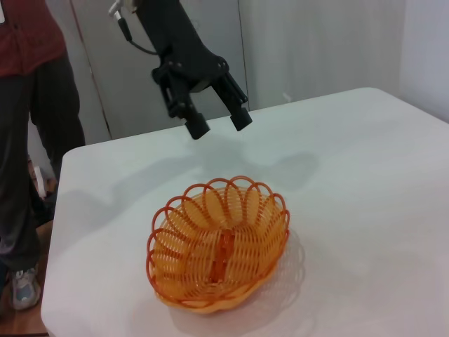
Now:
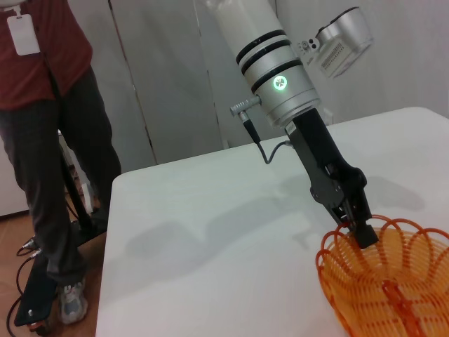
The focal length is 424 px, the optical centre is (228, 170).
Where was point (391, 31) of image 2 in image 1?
[346, 15]
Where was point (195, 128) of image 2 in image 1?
[154, 111]
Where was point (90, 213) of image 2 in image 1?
[43, 197]
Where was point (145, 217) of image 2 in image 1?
[96, 190]
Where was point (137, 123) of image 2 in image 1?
[94, 105]
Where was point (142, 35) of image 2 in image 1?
[99, 13]
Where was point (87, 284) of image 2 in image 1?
[40, 269]
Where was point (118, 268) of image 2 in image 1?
[65, 240]
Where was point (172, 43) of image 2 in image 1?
[130, 22]
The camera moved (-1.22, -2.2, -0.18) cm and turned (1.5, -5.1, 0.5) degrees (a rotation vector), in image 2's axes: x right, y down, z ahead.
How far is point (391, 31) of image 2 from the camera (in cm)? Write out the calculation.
Match in image 1: (346, 15)
Lens distortion: small
Without the rotation = (346, 15) rotated by (-1.5, 5.1, -0.5) degrees = (385, 22)
Disparity in y = 22 - 31 = -9 px, too small to triangulate
Estimated depth ≈ 103.6 cm
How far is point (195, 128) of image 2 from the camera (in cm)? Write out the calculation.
Match in image 1: (154, 111)
Lens distortion: small
Without the rotation = (154, 111) rotated by (-1.5, 5.1, -0.5) degrees = (192, 123)
Disparity in y = 123 - 128 = -5 px, too small to triangulate
Estimated depth ≈ 209.6 cm
